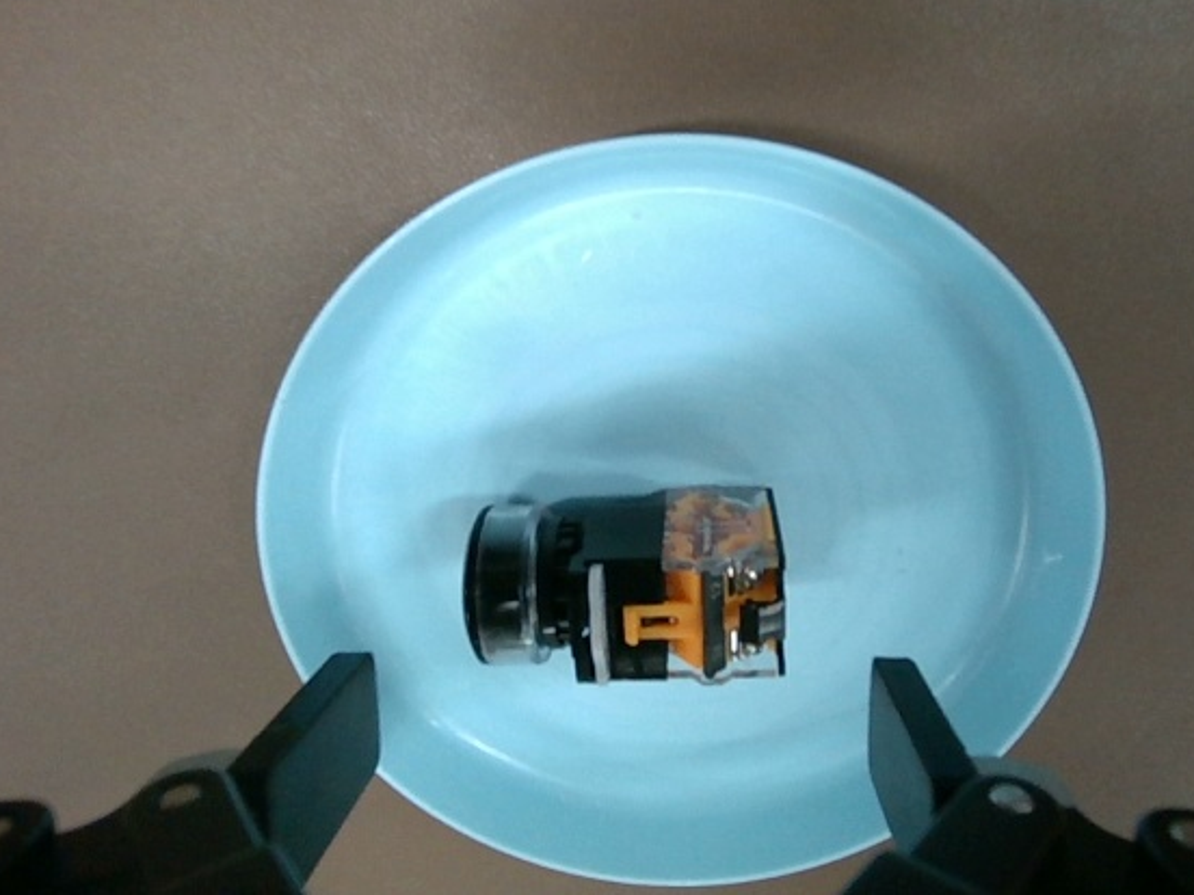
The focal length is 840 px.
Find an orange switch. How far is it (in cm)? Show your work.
Position in the image: (632, 589)
Edges: (463, 585), (784, 585)
Apparent size = 784 − 463 = 321 px
Actual size ≈ 6.6 cm
Distance = focal length × actual size ÷ apparent size = 840 × 6.6 ÷ 321 = 17.3 cm
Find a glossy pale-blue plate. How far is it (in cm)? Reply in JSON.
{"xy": [993, 377], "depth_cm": 18.1}
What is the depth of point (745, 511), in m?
0.18
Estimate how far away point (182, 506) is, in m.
0.20
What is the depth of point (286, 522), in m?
0.18
